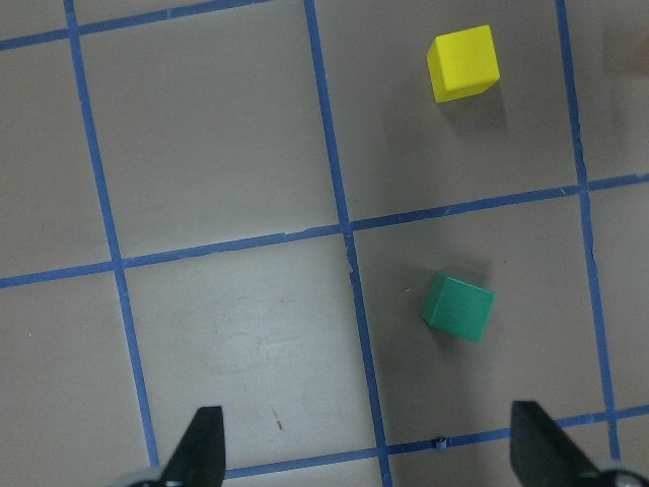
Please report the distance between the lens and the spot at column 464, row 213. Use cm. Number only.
47.5

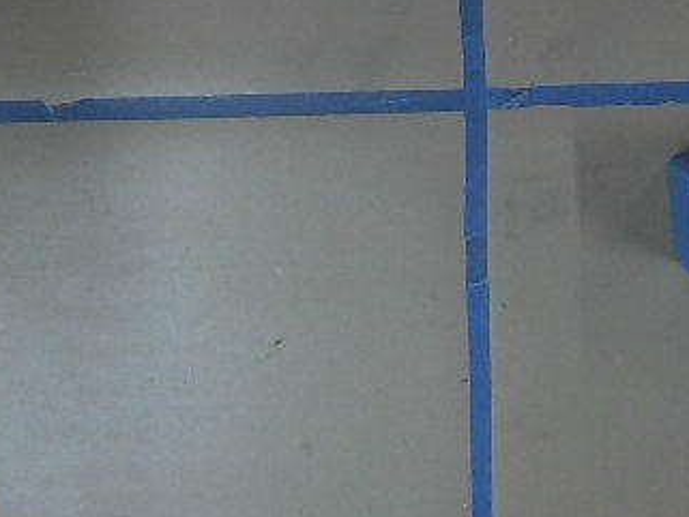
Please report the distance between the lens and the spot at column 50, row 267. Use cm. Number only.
47.1

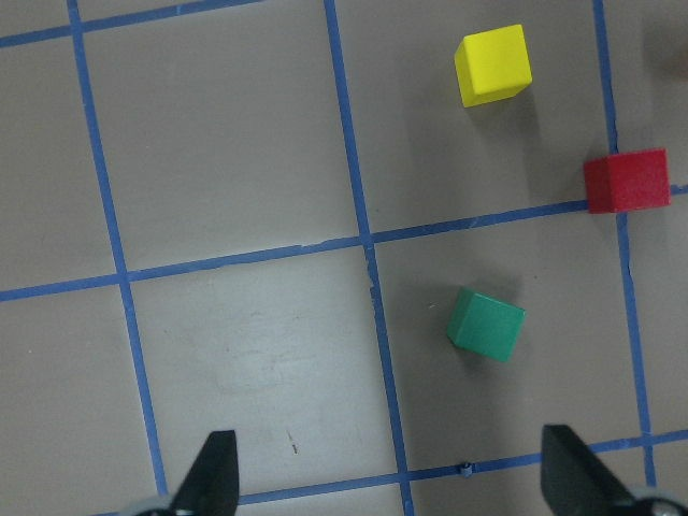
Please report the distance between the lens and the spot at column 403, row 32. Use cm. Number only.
46.2

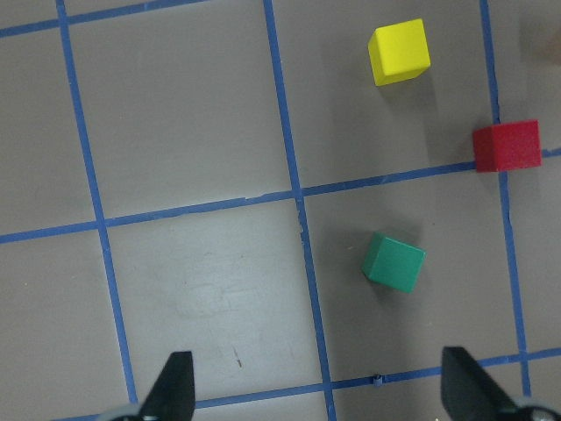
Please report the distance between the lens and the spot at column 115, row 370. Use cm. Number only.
50.0

